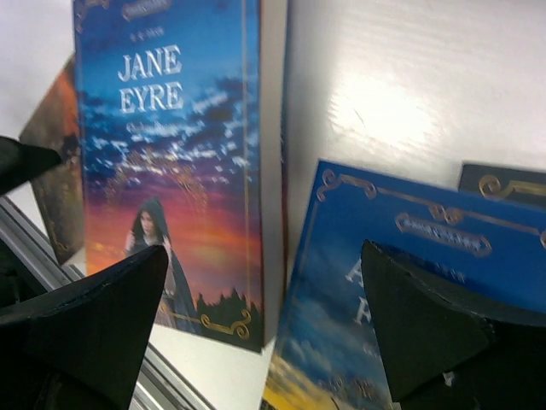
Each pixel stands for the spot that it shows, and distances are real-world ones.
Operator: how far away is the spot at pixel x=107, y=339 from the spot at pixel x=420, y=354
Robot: approximately 8.7 cm
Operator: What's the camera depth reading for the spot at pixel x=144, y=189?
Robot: approximately 20.4 cm
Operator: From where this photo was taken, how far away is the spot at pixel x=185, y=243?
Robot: approximately 19.3 cm
